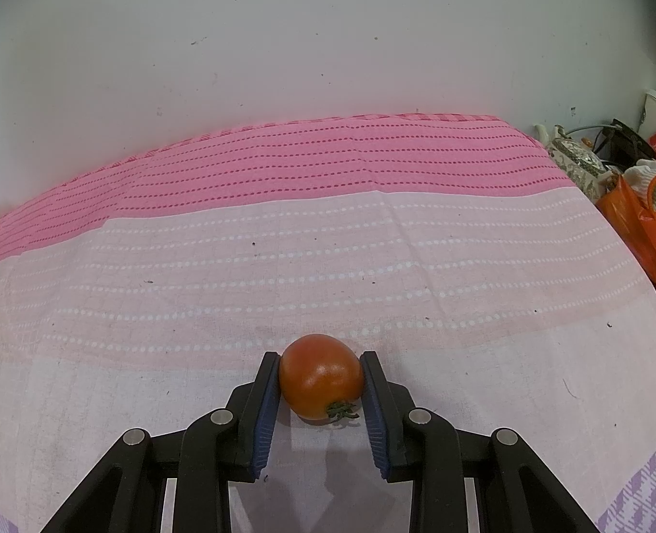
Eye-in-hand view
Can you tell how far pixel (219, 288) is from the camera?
15.6 cm

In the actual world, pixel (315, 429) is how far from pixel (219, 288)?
9.1 cm

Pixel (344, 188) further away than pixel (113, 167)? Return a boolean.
False

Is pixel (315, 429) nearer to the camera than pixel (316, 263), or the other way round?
Pixel (315, 429)

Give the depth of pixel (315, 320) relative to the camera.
14.2 cm

